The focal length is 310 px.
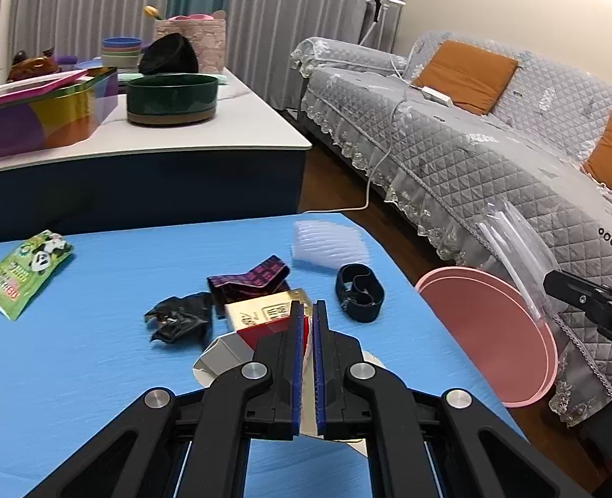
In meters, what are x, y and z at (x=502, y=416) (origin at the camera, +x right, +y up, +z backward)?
(0.184, -0.161, -0.220)

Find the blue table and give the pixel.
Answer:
(31, 382)

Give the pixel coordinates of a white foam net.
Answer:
(329, 246)

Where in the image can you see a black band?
[359,291]

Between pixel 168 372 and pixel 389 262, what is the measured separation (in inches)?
11.19

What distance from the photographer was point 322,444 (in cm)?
19.7

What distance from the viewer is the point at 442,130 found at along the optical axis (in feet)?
2.587

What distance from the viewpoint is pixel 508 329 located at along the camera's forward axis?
43.5 centimetres

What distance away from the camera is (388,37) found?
78.02 inches

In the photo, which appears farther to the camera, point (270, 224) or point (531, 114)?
point (531, 114)

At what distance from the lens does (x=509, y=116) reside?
3.728 feet

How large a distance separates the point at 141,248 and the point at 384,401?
333 mm

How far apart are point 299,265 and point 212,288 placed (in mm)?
106

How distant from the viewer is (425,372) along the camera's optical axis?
10.21 inches

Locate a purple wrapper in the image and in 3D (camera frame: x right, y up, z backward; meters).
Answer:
(253, 279), at (-0.052, -0.030, -0.304)

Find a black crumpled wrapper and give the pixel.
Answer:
(180, 317)

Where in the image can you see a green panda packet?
[26,271]

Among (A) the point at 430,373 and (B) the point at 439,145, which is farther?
(B) the point at 439,145

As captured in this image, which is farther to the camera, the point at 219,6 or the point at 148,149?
the point at 219,6

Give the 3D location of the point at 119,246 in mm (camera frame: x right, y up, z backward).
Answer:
(-221, 0, -320)

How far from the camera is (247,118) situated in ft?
1.495

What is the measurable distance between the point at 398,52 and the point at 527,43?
1191 millimetres

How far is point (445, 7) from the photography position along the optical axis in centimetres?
145.5
